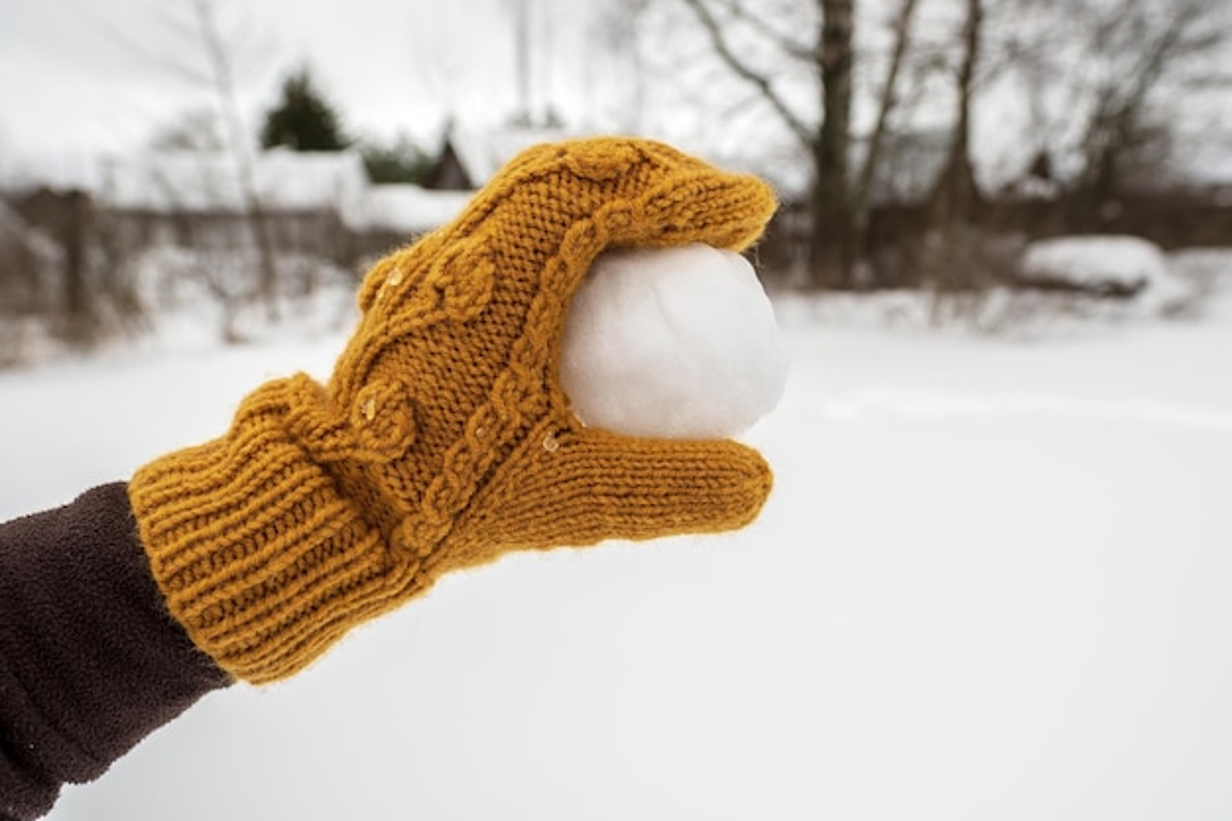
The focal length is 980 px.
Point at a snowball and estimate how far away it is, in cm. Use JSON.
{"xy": [672, 345], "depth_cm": 31.6}
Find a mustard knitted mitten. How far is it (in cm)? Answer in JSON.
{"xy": [443, 422], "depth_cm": 30.3}
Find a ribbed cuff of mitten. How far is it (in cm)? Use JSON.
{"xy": [260, 544], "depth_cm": 28.4}
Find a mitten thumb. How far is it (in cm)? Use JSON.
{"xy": [611, 493], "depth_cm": 31.8}
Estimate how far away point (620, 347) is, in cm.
31.8
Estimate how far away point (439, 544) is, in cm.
30.8
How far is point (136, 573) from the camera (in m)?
0.278
